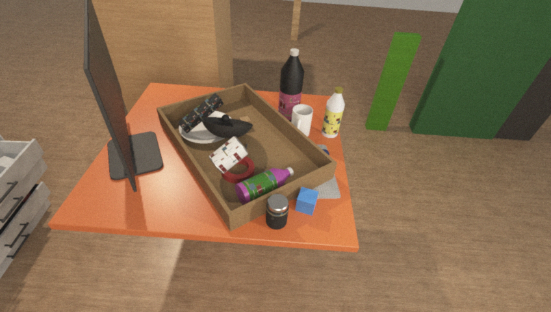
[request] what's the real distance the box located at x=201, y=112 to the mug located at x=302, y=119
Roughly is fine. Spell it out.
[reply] thirty-eight centimetres
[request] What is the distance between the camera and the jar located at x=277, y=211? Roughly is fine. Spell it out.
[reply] eighty-one centimetres
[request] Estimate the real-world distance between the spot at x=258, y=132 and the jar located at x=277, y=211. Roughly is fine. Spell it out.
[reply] forty-six centimetres
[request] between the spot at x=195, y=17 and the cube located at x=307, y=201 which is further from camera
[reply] the spot at x=195, y=17
